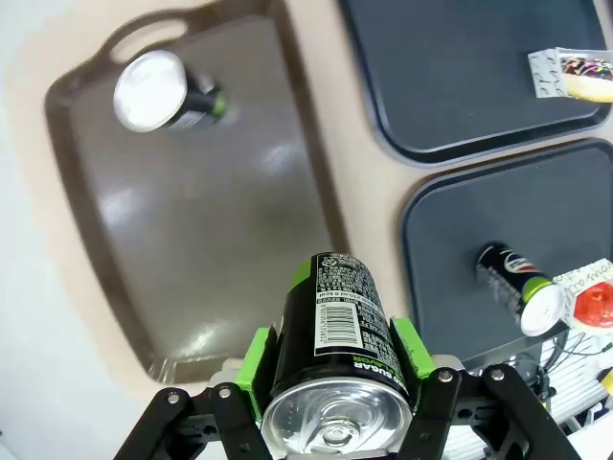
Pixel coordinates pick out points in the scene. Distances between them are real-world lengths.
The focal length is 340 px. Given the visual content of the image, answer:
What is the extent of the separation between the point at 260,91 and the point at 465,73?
8.17 inches

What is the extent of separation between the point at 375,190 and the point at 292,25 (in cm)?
18.5

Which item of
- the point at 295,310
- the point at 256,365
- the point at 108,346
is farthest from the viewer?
the point at 108,346

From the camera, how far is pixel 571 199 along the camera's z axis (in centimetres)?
34.5

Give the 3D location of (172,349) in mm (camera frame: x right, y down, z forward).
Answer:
(-180, 131, 406)

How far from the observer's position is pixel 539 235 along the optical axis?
14.22 inches

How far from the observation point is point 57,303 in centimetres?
38.6

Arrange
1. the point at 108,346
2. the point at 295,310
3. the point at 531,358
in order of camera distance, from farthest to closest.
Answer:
the point at 531,358, the point at 108,346, the point at 295,310

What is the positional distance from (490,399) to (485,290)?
0.336m

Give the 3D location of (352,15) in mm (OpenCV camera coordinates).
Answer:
(38, -222, 280)

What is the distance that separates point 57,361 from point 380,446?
54.7 centimetres

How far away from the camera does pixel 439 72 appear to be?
30.0cm

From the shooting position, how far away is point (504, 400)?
0.272 feet

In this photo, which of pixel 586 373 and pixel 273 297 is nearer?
pixel 273 297

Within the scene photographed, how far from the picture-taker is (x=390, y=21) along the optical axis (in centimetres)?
28.2

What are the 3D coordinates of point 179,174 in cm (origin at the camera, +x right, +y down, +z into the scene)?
(-13.7, -7.4, 33.1)

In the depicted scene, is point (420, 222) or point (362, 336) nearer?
point (362, 336)

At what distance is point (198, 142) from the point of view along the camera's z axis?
1.051ft

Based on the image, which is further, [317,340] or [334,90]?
[334,90]

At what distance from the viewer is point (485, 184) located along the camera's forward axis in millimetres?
340

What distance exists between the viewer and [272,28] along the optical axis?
0.931 feet

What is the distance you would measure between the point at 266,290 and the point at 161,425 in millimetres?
295

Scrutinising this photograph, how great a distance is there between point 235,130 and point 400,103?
0.538ft
